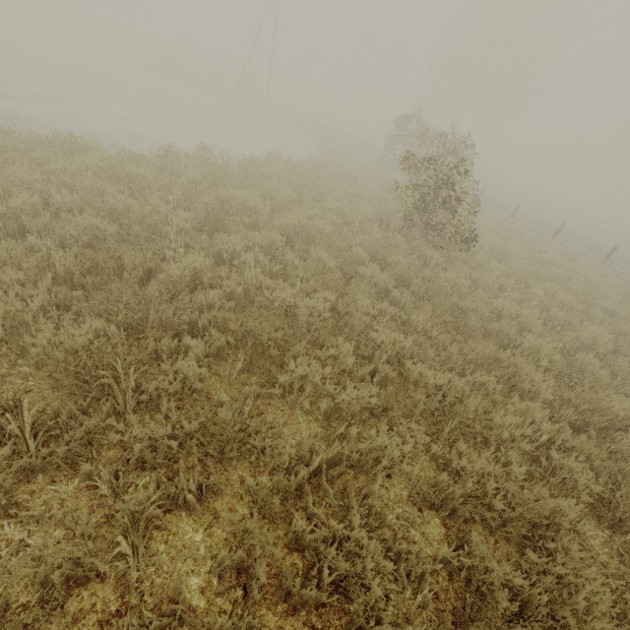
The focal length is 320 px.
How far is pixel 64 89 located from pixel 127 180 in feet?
49.7

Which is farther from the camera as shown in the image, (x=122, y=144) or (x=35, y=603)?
(x=122, y=144)

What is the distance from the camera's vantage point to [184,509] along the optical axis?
247 centimetres

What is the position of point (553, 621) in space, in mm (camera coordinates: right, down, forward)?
(1739, 2234, 2295)

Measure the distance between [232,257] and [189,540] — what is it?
174 inches

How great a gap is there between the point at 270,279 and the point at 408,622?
4851mm

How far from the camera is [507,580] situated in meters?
2.53

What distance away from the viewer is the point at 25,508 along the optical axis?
228cm

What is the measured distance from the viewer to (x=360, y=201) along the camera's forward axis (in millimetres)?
11266

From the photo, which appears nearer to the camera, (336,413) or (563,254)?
(336,413)

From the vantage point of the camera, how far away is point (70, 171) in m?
6.37

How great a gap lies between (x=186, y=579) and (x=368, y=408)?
8.08 ft

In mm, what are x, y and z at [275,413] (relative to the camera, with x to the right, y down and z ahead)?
(-445, 1105, 3518)

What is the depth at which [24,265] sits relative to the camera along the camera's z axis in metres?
3.72

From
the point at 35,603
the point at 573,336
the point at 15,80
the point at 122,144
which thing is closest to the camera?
the point at 35,603

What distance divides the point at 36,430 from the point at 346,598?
9.00 feet

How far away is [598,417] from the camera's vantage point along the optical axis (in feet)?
13.9

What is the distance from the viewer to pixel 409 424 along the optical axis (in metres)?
3.50

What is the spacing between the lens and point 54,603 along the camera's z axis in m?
1.71

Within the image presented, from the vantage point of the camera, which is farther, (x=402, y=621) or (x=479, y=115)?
(x=479, y=115)

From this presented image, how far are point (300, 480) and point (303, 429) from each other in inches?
28.9

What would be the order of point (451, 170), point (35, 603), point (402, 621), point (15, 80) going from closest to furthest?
1. point (35, 603)
2. point (402, 621)
3. point (451, 170)
4. point (15, 80)
